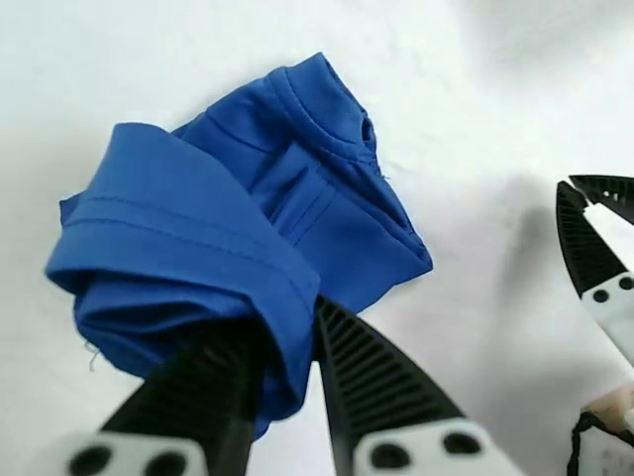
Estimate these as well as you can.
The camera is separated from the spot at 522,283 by 0.249 m.
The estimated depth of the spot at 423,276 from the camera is 0.250 m.
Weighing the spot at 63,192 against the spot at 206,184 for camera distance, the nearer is the spot at 206,184.
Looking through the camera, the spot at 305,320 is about 0.122 m away.
